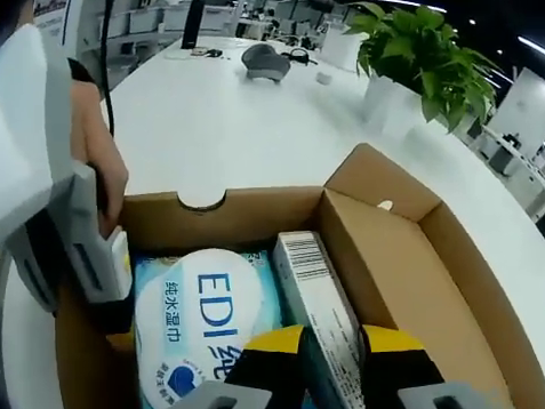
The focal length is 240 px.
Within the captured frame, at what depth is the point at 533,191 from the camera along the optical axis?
4.751ft

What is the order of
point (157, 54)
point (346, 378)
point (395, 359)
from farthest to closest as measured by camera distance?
point (157, 54)
point (346, 378)
point (395, 359)

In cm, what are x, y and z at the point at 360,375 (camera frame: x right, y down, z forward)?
(3.8, 8.3, 8.9)

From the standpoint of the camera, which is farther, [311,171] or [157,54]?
[157,54]

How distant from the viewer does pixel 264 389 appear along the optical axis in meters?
0.06

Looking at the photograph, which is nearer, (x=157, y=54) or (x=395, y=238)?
(x=395, y=238)

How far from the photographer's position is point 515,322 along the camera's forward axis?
0.11 m

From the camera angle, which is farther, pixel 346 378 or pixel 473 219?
pixel 473 219

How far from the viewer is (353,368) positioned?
0.09 meters

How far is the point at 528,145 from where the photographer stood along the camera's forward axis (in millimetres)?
2586

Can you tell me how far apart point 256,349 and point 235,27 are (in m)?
2.31

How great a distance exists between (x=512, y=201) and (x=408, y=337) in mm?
825

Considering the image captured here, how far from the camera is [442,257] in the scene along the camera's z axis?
0.630 ft

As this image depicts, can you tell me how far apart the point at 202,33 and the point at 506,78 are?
5821 mm

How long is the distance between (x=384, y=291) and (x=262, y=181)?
0.674ft

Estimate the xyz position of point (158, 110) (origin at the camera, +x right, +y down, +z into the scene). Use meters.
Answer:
(-0.210, -0.165, 0.371)

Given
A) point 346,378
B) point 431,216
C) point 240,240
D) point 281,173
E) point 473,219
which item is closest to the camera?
point 346,378

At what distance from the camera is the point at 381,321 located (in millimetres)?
97

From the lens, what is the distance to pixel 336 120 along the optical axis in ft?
1.56

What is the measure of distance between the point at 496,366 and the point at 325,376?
0.18 meters

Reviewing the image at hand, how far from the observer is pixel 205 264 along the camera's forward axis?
0.13 meters

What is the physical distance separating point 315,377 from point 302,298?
1.71 inches

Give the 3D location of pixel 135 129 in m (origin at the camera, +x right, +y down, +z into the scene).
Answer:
(-0.220, -0.116, 0.320)
